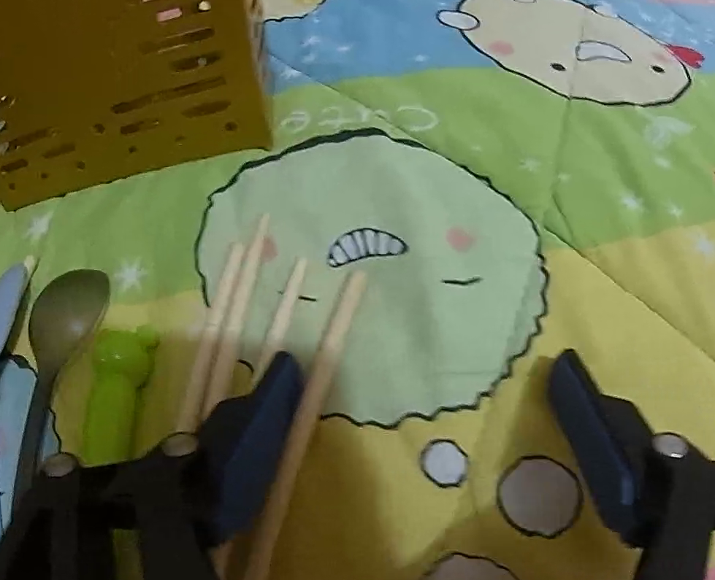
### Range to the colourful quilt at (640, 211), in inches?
~5.5 inches

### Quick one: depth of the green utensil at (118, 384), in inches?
~4.6 inches

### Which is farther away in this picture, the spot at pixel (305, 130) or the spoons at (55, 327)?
the spot at pixel (305, 130)

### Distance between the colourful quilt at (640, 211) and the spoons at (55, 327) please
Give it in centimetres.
~21.5 centimetres

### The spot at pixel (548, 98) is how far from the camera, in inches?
~7.1 inches

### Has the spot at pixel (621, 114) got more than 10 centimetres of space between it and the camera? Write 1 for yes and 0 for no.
1

